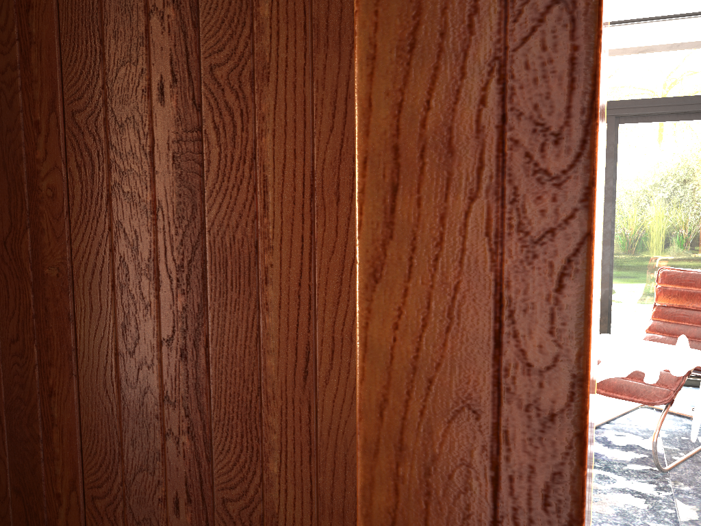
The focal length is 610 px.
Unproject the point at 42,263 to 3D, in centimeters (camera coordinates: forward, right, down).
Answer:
(136, -69, 0)

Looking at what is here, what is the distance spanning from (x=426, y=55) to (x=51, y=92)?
3.83 feet

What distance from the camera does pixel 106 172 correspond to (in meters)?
1.26

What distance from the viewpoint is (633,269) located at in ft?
14.6

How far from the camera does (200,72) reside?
1151mm

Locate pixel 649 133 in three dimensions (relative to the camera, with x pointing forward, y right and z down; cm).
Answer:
(431, 212, -92)

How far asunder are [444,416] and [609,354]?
10.5 feet

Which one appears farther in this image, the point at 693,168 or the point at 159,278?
the point at 693,168

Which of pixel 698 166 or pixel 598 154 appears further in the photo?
pixel 698 166

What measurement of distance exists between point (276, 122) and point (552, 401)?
838 millimetres

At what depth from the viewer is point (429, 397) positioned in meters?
0.40

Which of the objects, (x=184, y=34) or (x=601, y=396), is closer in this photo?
(x=184, y=34)

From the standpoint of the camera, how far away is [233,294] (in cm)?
117

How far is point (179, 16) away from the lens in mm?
1154

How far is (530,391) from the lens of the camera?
14.9 inches

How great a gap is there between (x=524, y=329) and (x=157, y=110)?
101 cm

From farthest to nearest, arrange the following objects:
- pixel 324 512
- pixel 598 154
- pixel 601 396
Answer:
1. pixel 601 396
2. pixel 324 512
3. pixel 598 154

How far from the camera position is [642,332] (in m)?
4.45

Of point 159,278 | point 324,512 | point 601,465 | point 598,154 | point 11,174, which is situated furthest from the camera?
point 601,465

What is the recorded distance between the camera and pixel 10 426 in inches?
57.1

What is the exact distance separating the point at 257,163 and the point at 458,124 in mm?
783

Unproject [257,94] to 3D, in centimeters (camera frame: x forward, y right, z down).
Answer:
(111, -17, -31)

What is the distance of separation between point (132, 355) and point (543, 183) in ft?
3.64
